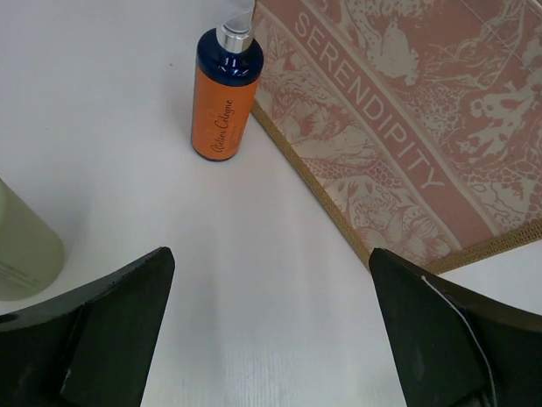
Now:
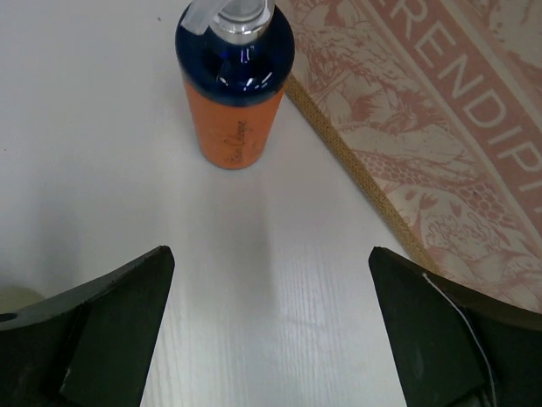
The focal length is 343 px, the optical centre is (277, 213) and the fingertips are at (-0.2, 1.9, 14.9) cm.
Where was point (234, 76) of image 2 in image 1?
[228, 66]
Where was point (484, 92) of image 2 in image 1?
[371, 97]
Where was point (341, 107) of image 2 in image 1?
[293, 127]
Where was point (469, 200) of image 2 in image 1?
[375, 176]
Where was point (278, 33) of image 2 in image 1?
[253, 54]
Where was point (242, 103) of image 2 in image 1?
[231, 83]
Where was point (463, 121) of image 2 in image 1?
[364, 118]
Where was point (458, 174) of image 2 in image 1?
[366, 159]
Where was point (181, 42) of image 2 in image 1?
[200, 46]
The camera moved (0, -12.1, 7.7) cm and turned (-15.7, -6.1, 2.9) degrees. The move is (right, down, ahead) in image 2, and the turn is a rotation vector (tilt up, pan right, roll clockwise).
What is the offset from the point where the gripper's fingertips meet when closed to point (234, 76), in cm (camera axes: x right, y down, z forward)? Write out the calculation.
In image 1: (228, 66)
Lens distortion: small
Corrected for the turn = (228, 66) rotated by (15.7, 6.1, -2.9) degrees = (248, -59)
Parallax in y = -59 - 76 = -135 px
Pixels from centre = -59 - 213 = -272 px
Depth = (focal length * move down - pixels from centre * move ahead) / parallax = (343 * (-12.1) - (-272) * 7.7) / (-135) = (-4150.3 - (-2094.4)) / (-135) = -2055.9 / (-135) = 15.2 cm
Right of the camera = (x - centre x) * depth / focal length = (234 - 277) * 15.2 / 343 = -1.9 cm
Down from the camera = (y - centre y) * depth / focal length = (76 - 213) * 15.2 / 343 = -6.1 cm
From the fingertips = (right, down, depth) - fingertips = (-1.9, -6.1, 15.2) - (-0.2, 1.9, 14.9) = (-1.7, -8.0, 0.3) cm
Between the fingers? no
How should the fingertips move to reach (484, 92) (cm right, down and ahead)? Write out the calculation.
In image 1: (371, 97)
Lens distortion: small
Corrected for the turn = (371, 97) rotated by (15.7, 6.1, -2.9) degrees = (420, -36)
Parallax in y = -36 - 92 = -128 px
Pixels from centre = -36 - 213 = -249 px
Depth = (focal length * move down - pixels from centre * move ahead) / parallax = (343 * (-12.1) - (-249) * 7.7) / (-128) = (-4150.3 - (-1917.3)) / (-128) = -2233 / (-128) = 17.4 cm
Right of the camera = (x - centre x) * depth / focal length = (484 - 277) * 17.4 / 343 = 10.5 cm
Down from the camera = (y - centre y) * depth / focal length = (92 - 213) * 17.4 / 343 = -6.1 cm
From the fingertips = (right, down, depth) - fingertips = (10.5, -6.1, 17.4) - (-0.2, 1.9, 14.9) = (10.7, -8.0, 2.5) cm
Between the fingers? no
